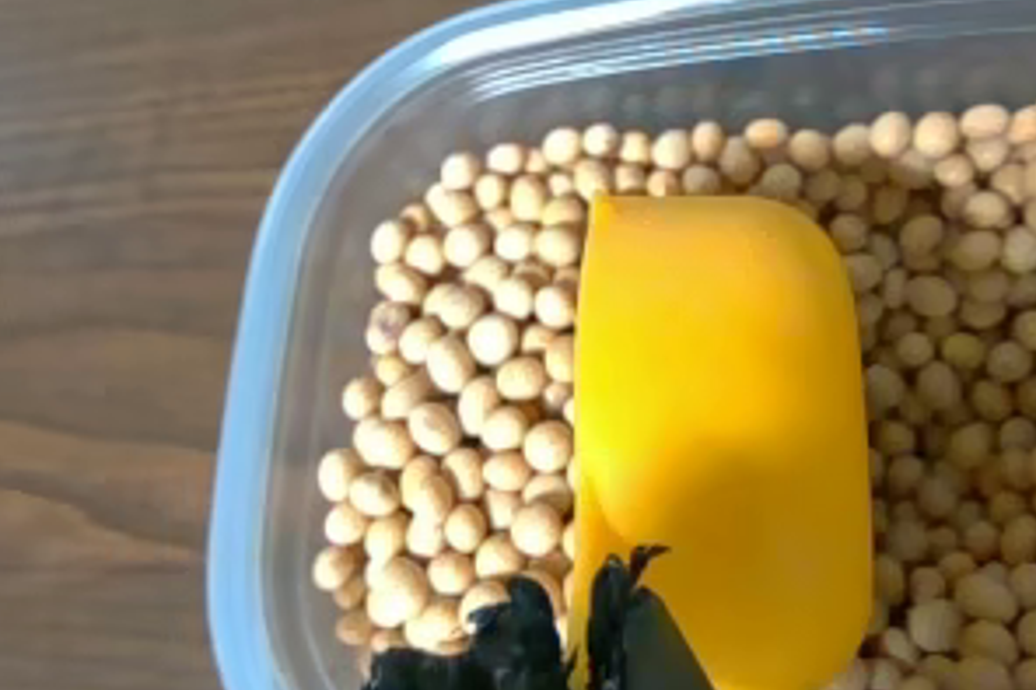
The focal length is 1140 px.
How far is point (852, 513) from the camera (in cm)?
12.9
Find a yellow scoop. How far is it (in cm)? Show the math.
Position in the image: (719, 369)
Opposite edges: (579, 450), (866, 450)
Apparent span = 866 - 579 = 287 px
True span ≈ 3.4 cm
Depth = focal length · true span / apparent span = 1140 · 3.4 / 287 = 13.5 cm
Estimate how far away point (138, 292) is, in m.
0.262
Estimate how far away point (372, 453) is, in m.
0.165
